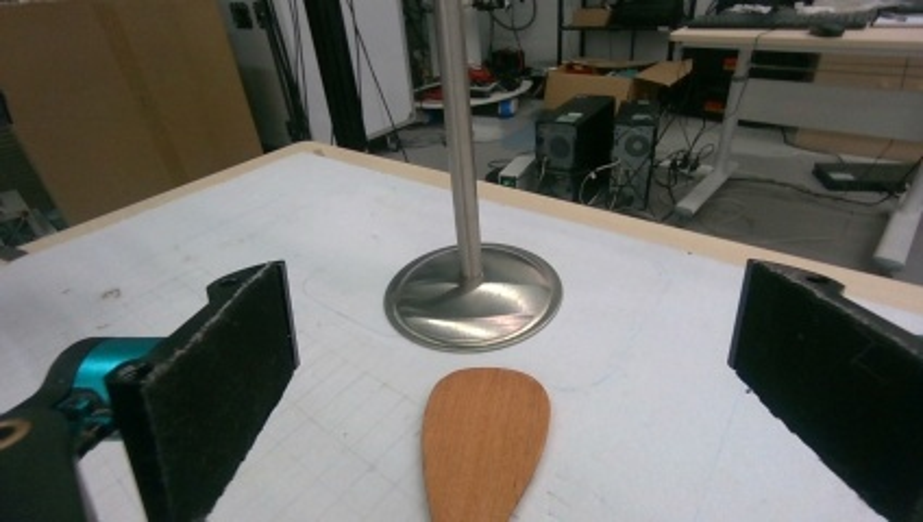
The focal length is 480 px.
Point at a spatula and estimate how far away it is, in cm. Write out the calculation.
Position in the image: (488, 407)
Edge pixels: (423, 444), (543, 444)
Apparent size = 543 - 423 = 120 px
Real size ≈ 6.7 cm
Distance from the camera = focal length × real size / apparent size = 480 × 6.7 / 120 = 26.8 cm
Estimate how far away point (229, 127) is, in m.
1.924
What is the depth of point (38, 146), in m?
1.541
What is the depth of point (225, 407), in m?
0.067
